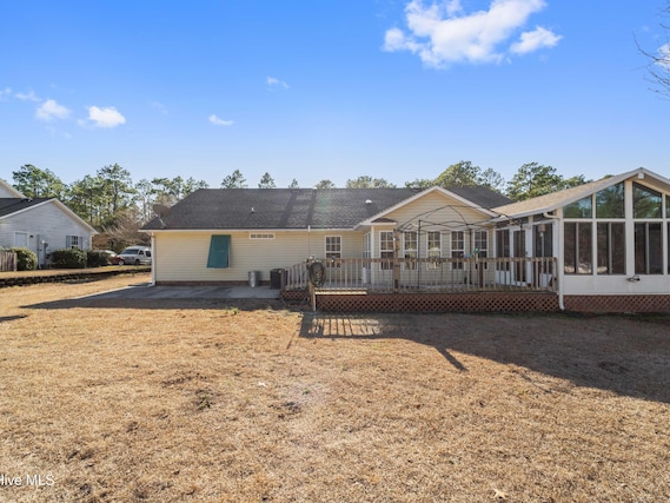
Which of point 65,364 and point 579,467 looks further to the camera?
point 65,364

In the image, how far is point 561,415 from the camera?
368 cm

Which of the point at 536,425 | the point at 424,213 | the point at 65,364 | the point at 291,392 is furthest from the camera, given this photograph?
the point at 424,213

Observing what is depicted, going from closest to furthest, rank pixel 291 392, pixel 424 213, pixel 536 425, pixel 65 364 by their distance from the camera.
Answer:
pixel 536 425
pixel 291 392
pixel 65 364
pixel 424 213

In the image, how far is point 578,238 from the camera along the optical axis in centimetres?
960

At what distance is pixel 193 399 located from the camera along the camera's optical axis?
3861 mm

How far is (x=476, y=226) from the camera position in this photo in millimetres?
13199

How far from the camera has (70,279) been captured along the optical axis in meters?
17.3

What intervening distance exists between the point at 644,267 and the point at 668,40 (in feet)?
18.5

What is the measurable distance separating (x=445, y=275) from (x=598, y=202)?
5.13m

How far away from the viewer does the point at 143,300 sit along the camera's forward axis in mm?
11162

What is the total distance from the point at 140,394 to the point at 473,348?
5.32 meters

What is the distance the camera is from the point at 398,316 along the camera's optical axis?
30.1 ft

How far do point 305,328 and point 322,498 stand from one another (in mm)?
5433

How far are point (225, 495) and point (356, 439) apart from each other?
1224 millimetres

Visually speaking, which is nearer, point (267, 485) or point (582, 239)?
point (267, 485)

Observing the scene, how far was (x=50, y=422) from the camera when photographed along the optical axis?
3.26 metres

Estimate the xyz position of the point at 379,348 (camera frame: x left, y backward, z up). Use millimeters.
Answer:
(-805, -6168, -1748)

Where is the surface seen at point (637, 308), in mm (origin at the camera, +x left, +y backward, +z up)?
(-8423, -9730, -1572)

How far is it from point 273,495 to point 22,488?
1.80 metres

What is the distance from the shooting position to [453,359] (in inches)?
218

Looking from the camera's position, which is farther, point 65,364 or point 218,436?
point 65,364

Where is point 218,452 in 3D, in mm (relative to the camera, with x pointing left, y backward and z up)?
(987, -2828, -1700)
